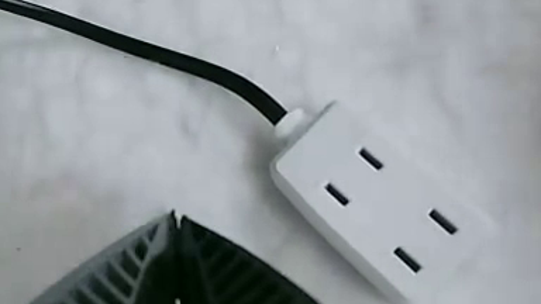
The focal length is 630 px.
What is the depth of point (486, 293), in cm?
15.7
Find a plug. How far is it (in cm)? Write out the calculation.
Pixel: (375, 204)
Edges: (289, 142), (452, 269)
Apparent span = sqrt((452 - 289)^2 + (269 - 142)^2) = 207 px
Real span ≈ 4.7 cm
Distance = focal length * real span / apparent span = 630 * 4.7 / 207 = 14.3 cm
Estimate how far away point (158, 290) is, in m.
0.11
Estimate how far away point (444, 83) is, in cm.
17.6
